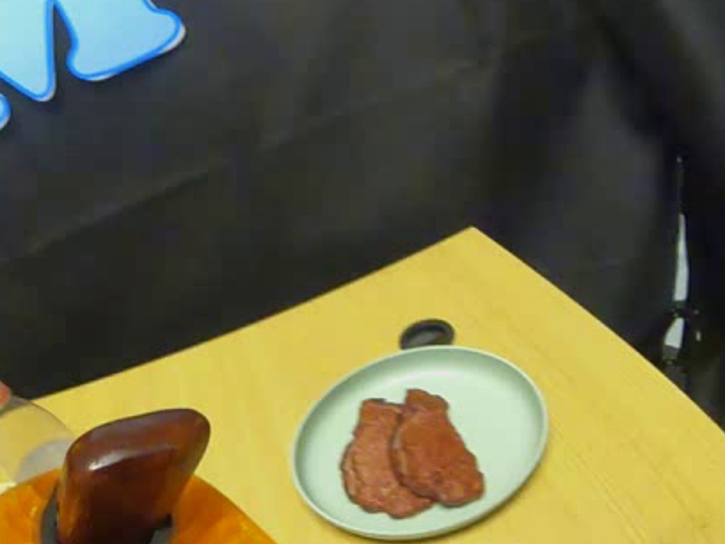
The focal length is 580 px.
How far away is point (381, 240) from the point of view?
0.78m

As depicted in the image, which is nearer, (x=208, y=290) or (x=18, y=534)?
(x=18, y=534)

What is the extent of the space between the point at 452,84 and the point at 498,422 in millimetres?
486

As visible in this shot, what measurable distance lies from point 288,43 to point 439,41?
0.20 metres

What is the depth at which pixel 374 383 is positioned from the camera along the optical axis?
499 mm

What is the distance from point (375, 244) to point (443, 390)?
0.34 metres

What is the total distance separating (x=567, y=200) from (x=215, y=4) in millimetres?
565

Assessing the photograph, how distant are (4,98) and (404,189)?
523mm

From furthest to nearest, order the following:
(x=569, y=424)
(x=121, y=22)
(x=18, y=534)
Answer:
(x=121, y=22)
(x=569, y=424)
(x=18, y=534)

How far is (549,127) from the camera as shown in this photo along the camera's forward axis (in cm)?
77.0

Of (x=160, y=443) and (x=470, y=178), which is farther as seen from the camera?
(x=470, y=178)

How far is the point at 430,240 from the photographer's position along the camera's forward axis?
79.6cm

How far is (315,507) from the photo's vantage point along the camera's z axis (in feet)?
1.29

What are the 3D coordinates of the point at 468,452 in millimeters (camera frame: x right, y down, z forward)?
(91, 148, 410)

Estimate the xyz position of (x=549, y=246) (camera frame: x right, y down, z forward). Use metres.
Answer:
(0.289, -0.035, 0.831)

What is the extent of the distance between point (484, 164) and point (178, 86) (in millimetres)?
424

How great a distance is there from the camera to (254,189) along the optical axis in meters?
0.70

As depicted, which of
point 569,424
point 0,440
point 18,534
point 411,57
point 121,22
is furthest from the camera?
point 411,57

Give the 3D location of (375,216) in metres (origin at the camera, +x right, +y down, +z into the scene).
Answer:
(0.019, -0.081, 0.760)

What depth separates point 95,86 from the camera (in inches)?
22.91

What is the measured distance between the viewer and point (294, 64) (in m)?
0.65

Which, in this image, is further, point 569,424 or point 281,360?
point 281,360

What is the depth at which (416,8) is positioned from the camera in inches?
26.41
